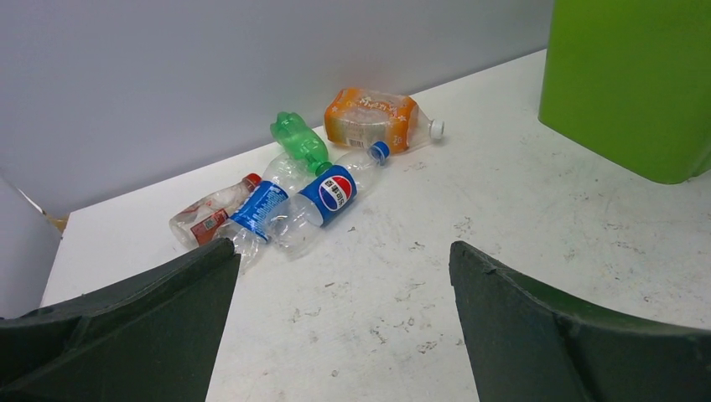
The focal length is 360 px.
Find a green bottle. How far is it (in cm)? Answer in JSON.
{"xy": [304, 146], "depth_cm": 59.4}
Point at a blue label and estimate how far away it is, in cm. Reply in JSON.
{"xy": [267, 196], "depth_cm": 51.8}
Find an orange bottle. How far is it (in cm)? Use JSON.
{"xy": [369, 116], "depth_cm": 59.5}
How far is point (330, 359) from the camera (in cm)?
39.1
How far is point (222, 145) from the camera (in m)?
0.679
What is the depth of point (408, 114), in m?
0.581
